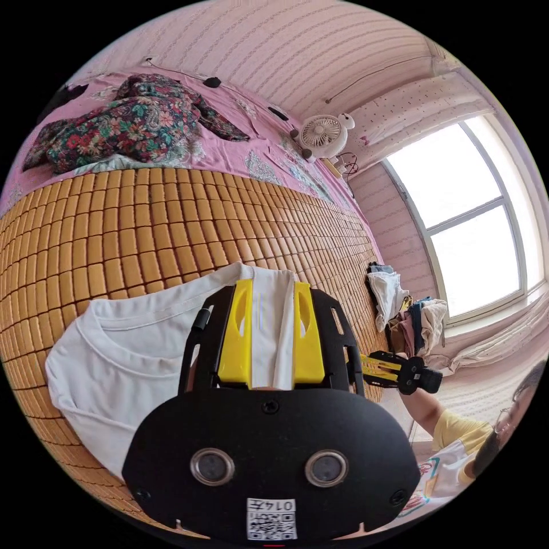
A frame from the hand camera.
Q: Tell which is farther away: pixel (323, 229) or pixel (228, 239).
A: Pixel (323, 229) is more distant.
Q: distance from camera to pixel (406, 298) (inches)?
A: Maybe 27.5 inches.
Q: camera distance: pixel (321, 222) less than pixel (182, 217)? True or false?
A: False
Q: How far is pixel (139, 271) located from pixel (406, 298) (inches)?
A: ~40.5 inches
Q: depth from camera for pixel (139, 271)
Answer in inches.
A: Close to 5.6 inches.
